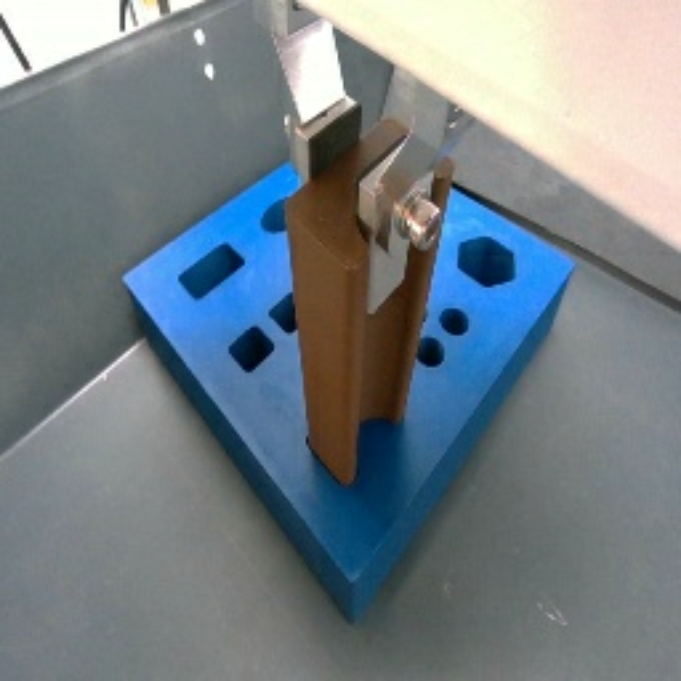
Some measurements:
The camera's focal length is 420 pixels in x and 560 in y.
- Compute the depth of the point at [176, 208] in camera coordinates. Use inches.
- Approximately 13.1 in.
- What's the depth to the point at [517, 168]? Use inches.
- Approximately 15.4 in.
- Range to the point at [575, 299]? Use inches.
- Approximately 13.4 in.
- Distance of the point at [296, 144] from the lens? Use inches.
- Approximately 5.0 in.
- how far away is the point at [509, 357] from the camera in this shot
Use inches.
- Approximately 9.7 in.
- Find the depth of the point at [562, 509]. Use inches.
- Approximately 9.8 in.
